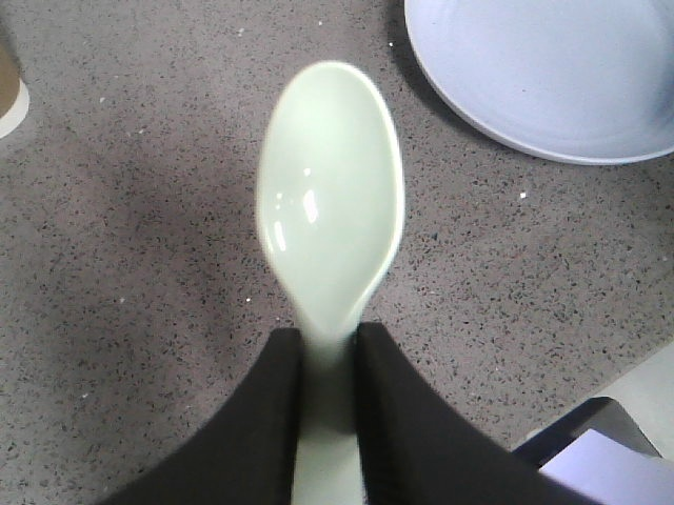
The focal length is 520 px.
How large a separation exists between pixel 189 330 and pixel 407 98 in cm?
20.6

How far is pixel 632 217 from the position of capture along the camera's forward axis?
0.32 m

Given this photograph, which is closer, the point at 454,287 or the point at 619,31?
the point at 454,287

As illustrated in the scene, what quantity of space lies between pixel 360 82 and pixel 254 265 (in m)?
0.20

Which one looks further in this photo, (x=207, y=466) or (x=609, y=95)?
(x=609, y=95)

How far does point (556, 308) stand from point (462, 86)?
0.15 metres

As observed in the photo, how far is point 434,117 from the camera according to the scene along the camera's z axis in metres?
0.34

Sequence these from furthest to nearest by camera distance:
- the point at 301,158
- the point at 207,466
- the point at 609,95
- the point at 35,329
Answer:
1. the point at 609,95
2. the point at 35,329
3. the point at 301,158
4. the point at 207,466

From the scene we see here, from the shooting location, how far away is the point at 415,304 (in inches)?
11.72

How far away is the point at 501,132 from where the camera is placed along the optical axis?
1.049 feet

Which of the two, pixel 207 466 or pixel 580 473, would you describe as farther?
pixel 580 473

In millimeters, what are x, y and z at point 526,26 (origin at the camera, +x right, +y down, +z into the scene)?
(142, -143, 362)

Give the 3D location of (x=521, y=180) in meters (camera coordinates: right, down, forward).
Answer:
(0.125, -0.033, 0.326)

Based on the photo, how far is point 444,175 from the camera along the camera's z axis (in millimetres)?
328

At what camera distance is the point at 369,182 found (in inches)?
4.79

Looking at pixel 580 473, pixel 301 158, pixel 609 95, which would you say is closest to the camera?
pixel 301 158

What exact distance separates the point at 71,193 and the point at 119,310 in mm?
86

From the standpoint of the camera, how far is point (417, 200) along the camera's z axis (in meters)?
0.32

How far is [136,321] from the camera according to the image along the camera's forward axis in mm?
295

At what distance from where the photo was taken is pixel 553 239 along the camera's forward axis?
0.31 metres

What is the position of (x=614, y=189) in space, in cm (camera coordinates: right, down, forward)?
(18.1, -2.7, 32.3)

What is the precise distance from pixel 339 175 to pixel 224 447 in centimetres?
6.9

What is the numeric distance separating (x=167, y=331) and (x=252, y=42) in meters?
0.21
